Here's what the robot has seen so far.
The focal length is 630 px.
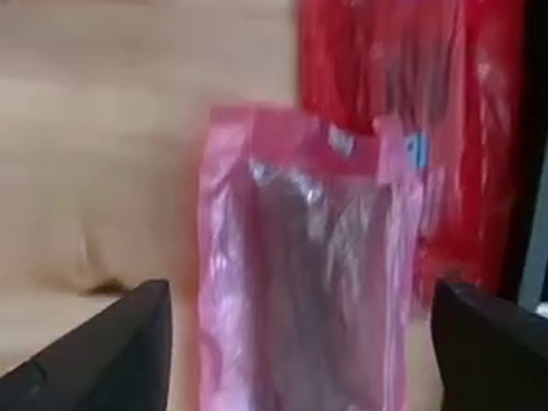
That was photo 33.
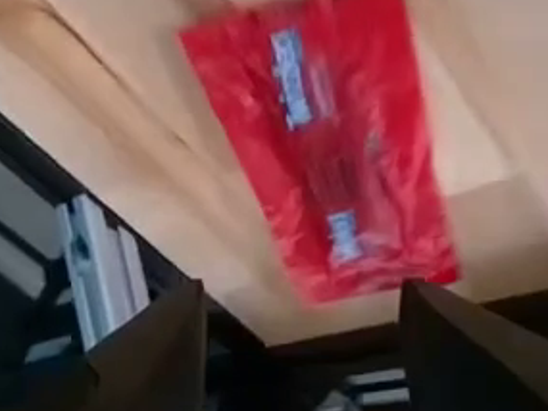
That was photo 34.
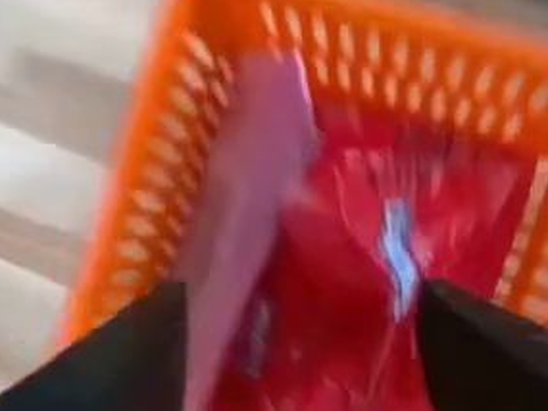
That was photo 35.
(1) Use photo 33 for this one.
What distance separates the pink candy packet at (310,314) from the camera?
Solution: That's 14.5 cm.
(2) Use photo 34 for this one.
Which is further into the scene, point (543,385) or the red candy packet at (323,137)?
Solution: It would be the red candy packet at (323,137).
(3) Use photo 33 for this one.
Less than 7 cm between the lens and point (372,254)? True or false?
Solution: false
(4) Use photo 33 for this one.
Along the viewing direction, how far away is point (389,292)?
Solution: It's roughly 14.8 cm from the lens.
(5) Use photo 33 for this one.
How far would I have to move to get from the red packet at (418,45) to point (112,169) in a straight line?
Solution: That's roughly 7.4 cm.
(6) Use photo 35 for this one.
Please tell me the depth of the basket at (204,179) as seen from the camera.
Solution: Roughly 16.5 cm.
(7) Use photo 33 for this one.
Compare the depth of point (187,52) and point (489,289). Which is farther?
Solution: Point (489,289), it's more distant.
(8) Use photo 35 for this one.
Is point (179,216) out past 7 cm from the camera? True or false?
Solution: true
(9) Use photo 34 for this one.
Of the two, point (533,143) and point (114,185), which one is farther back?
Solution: Point (114,185) sits farther back.
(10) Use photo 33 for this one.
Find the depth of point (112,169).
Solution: Maybe 13.2 cm.
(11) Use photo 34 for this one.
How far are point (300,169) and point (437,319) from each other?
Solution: It comes to 8.7 cm.
